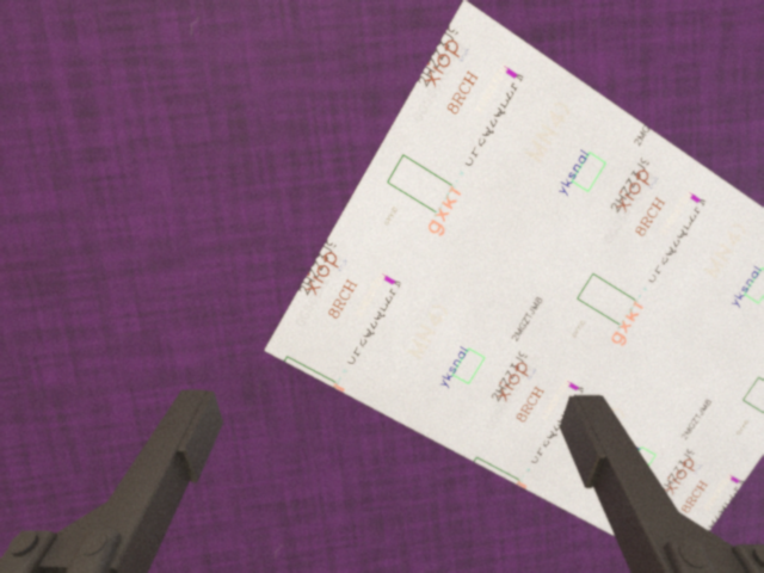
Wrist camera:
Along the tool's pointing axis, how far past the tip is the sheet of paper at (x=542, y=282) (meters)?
0.112 m
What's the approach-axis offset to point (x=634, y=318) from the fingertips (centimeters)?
10.9 cm
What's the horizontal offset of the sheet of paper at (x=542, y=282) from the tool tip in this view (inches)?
3.4 in to the right
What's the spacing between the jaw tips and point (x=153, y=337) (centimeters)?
15.7 cm
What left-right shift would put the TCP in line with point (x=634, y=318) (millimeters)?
141 mm to the right
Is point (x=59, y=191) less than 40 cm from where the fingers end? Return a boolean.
true
